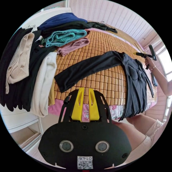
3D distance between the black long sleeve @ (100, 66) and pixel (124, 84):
9.3 in
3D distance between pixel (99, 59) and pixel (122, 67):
8.5 in
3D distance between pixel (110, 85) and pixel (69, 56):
13.9 in
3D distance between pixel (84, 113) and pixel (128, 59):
22.9 in
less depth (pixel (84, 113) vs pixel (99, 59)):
Pixel (84, 113)
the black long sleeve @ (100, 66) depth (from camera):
12.3 in
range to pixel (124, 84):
12.8 in
